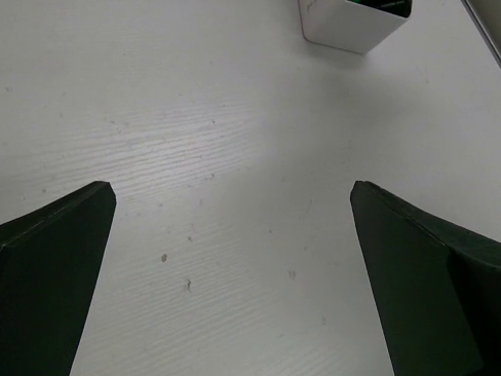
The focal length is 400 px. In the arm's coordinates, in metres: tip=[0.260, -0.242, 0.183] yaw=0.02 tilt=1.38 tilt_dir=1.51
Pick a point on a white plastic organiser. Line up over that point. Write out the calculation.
White plastic organiser: pixel (337, 22)
Going straight down, the gripper lands at: (144, 268)
Error right in the image ≈ 0.163 m
Error up in the image ≈ 0.254 m
Image right, in the arm's axes = (cos(yaw), sin(yaw)) = (cos(0.02), sin(0.02)) = (1.000, 0.020)
Image up, in the arm's axes = (-sin(yaw), cos(yaw)) = (-0.020, 1.000)
Move = error right × image right + error up × image up = 0.163 × (1.000, 0.020) + 0.254 × (-0.020, 1.000) = (0.158, 0.257) m
Goal = tip + move = (0.260, -0.242) + (0.158, 0.257) = (0.418, 0.015) m
Length of the move = √(0.158² + 0.257²) = 0.302 m
Already lined up (within 0.02 m)? 0.302 ≥ 0.02, so no
